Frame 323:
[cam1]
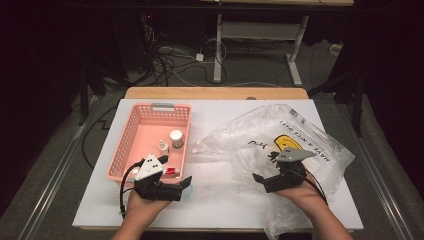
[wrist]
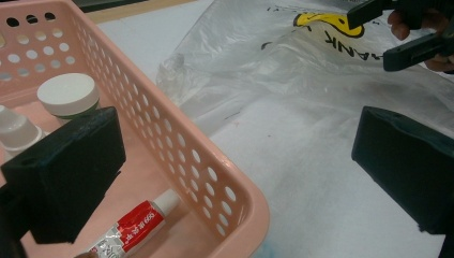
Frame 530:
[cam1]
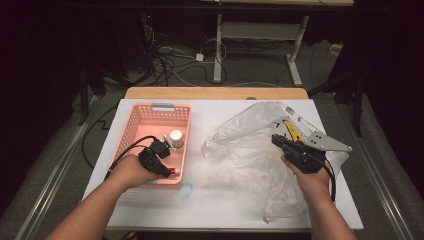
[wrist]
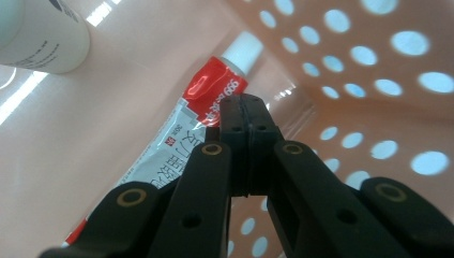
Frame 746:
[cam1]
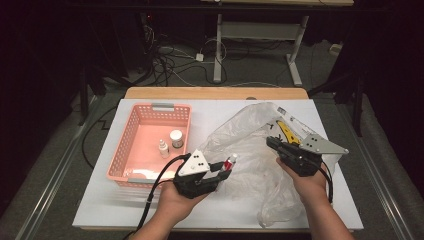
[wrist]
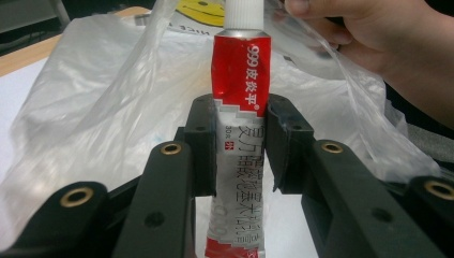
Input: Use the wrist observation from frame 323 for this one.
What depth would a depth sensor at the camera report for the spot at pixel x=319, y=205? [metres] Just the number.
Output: 0.196
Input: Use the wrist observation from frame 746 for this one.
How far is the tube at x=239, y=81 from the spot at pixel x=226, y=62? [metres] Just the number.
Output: 0.009
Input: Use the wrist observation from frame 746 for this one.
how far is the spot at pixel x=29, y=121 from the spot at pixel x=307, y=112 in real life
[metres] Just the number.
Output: 0.355
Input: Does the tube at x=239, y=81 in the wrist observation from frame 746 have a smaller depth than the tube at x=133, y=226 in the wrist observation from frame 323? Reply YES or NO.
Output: YES
